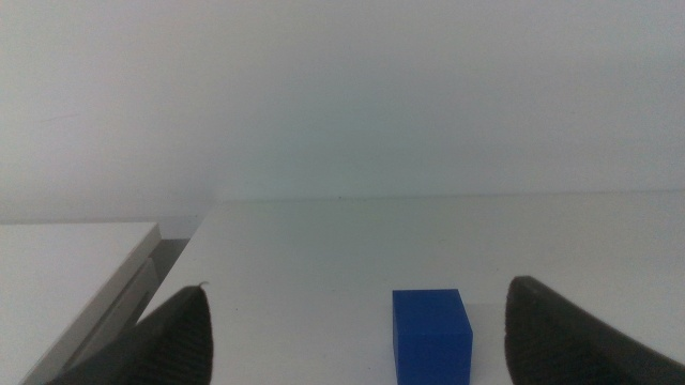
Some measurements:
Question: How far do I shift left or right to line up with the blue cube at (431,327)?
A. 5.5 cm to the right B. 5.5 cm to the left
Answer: A.

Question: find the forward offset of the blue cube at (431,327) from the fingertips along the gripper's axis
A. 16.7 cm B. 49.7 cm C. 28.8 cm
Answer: A.

